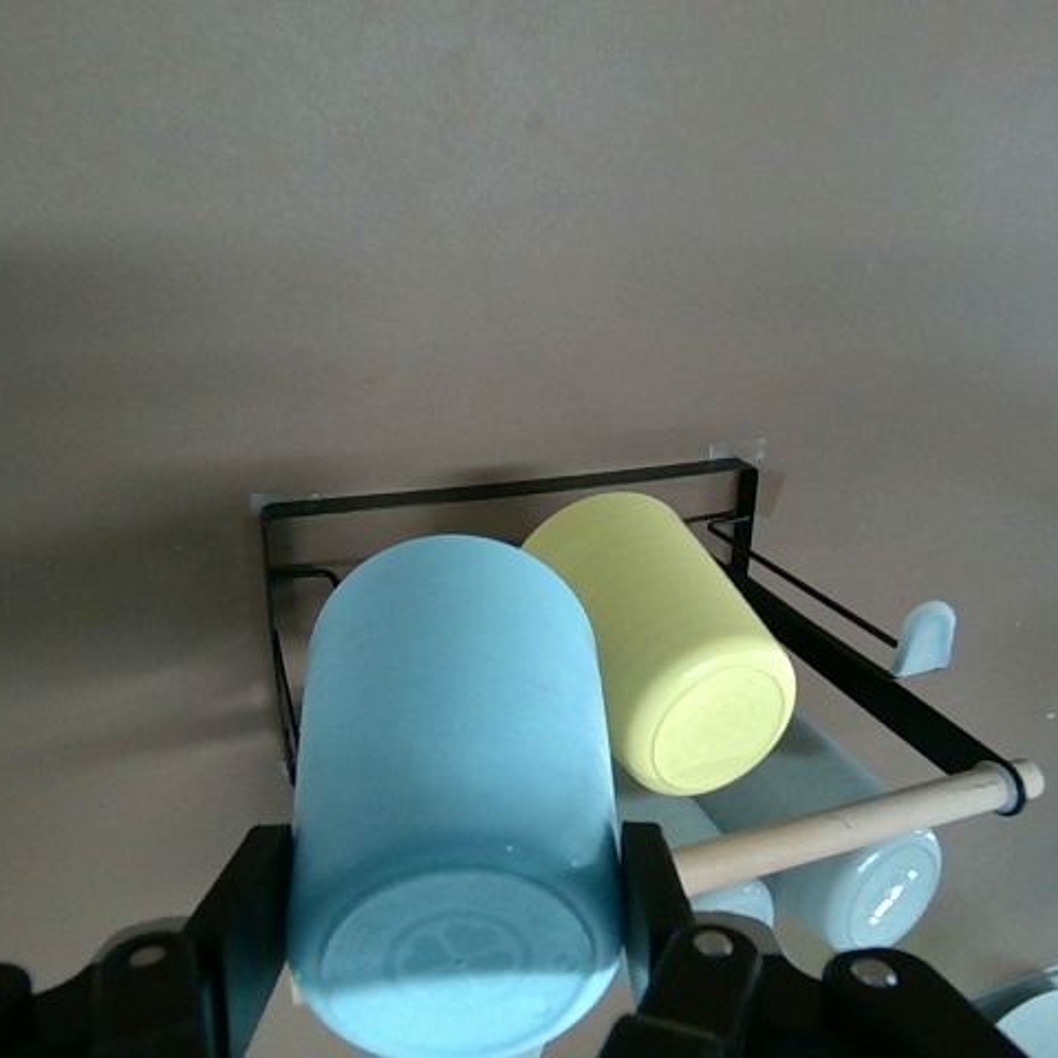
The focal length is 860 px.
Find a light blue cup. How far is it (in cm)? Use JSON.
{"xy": [452, 893], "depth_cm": 12.6}
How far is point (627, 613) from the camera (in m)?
0.265
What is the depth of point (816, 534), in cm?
46.1
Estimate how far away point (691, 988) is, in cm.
10.4
